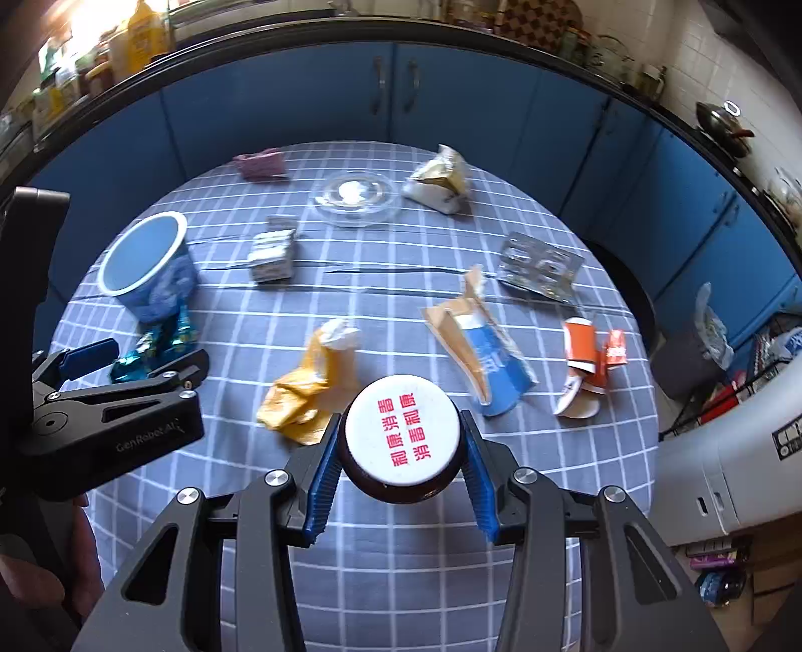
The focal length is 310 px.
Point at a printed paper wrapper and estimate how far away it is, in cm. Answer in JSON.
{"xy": [463, 324], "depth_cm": 18.1}
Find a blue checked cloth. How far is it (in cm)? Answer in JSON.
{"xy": [391, 576], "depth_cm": 12.6}
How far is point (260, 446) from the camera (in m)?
0.155
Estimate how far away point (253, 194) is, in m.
0.272
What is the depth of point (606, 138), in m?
0.696
